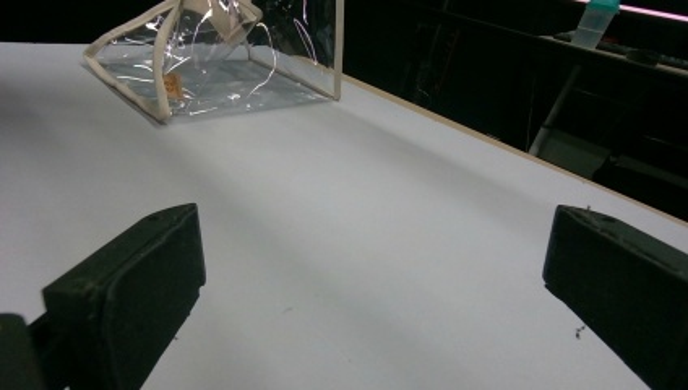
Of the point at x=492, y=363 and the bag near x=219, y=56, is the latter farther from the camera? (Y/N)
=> Y
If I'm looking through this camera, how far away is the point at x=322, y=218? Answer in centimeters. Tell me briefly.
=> From the lens, the point at x=322, y=218 is about 26.3 cm away.
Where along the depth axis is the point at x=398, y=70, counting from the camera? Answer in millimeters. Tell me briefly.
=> The point at x=398, y=70 is at a depth of 1759 mm.
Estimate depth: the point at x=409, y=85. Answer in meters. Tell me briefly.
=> In camera coordinates, the point at x=409, y=85 has a depth of 1.790 m.
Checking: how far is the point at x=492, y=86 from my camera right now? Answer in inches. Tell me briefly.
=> Seen from the camera, the point at x=492, y=86 lies at a depth of 65.0 in.
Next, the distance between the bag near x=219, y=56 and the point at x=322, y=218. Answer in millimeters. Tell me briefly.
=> From the bag near x=219, y=56 to the point at x=322, y=218 it is 308 mm.
